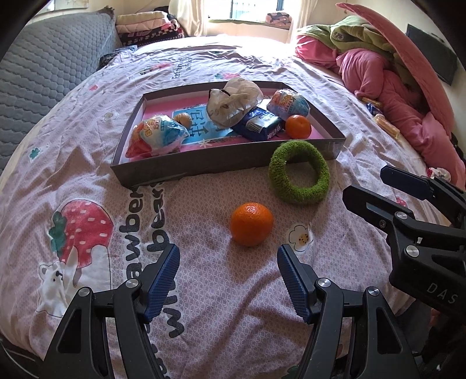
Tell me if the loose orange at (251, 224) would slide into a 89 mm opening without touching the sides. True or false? true
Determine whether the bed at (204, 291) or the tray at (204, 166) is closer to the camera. the bed
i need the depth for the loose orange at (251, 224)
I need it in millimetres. 147 mm
